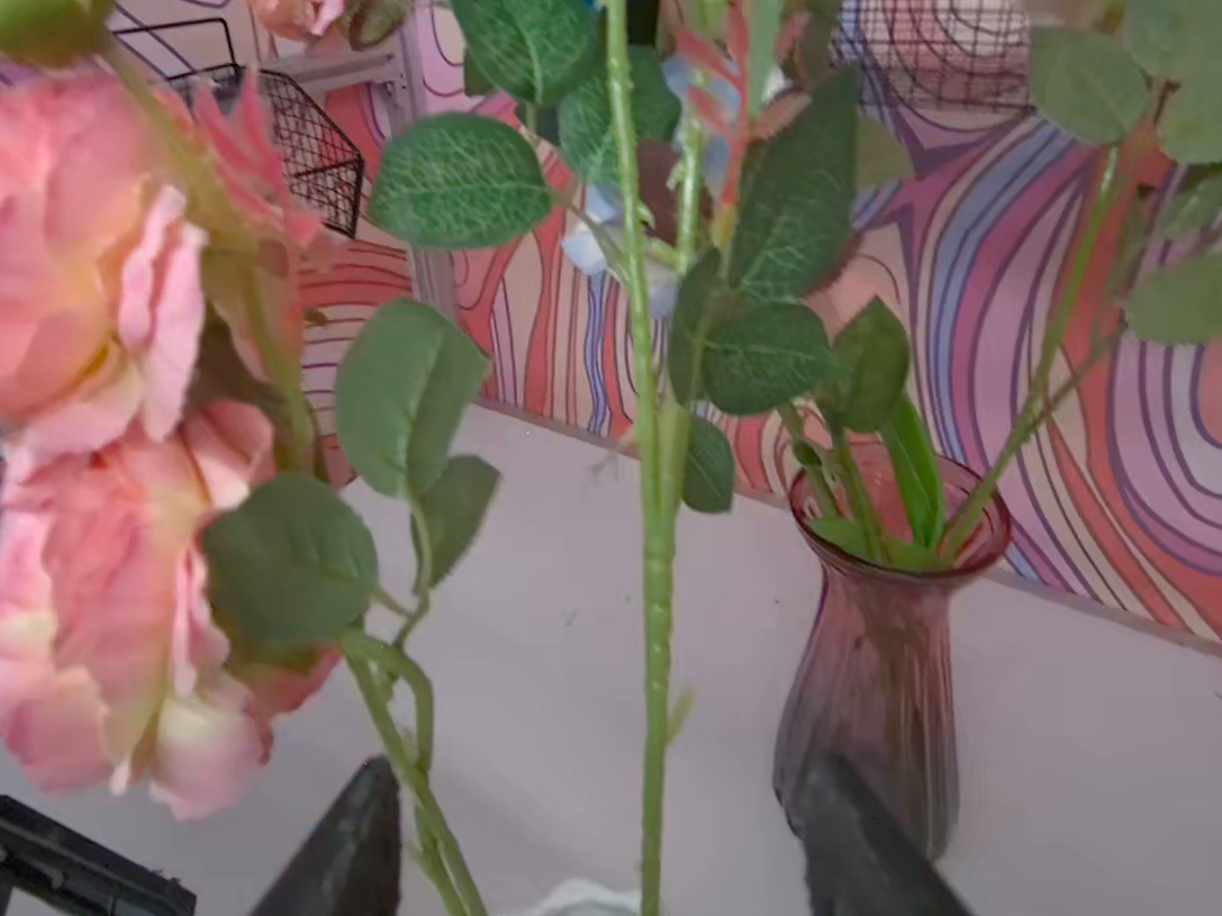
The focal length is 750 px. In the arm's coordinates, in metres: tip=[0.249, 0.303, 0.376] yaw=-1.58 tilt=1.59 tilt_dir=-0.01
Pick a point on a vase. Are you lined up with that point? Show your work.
Vase: pixel (869, 709)
Where the gripper would land if it went straight down: below the image
Error right in the image ≈ 0.131 m
Error up in the image ≈ 0.208 m
Image right, in the arm's axes = (cos(yaw), sin(yaw)) = (cos(-1.58), sin(-1.58)) = (-0.009, -1.000)
Image up, in the arm's axes = (-sin(yaw), cos(yaw)) = (1.000, -0.009)
Move = error right × image right + error up × image up = 0.131 × (-0.009, -1.000) + 0.208 × (1.000, -0.009) = (0.207, -0.133) m
Target = tip + move = (0.249, 0.303) + (0.207, -0.133) = (0.456, 0.170) m
Distance to move = √(0.207² + (-0.133)²) = 0.246 m
Lined up (within 0.02 m)? 0.246 ≥ 0.02, so no
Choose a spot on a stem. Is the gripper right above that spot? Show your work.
Stem: pixel (367, 653)
Where the gripper would land if it went straight down: below the image
Error right in the image ≈ -0.047 m
Error up in the image ≈ 0.055 m
Image right, in the arm's axes = (cos(yaw), sin(yaw)) = (cos(-1.58), sin(-1.58)) = (-0.009, -1.000)
Image up, in the arm's axes = (-sin(yaw), cos(yaw)) = (1.000, -0.009)
Move = error right × image right + error up × image up = -0.047 × (-0.009, -1.000) + 0.055 × (1.000, -0.009) = (0.055, 0.047) m
Target = tip + move = (0.249, 0.303) + (0.055, 0.047) = (0.304, 0.350) m
Distance to move = √(0.055² + 0.047²) = 0.072 m
Lined up (within 0.02 m)? 0.072 ≥ 0.02, so no
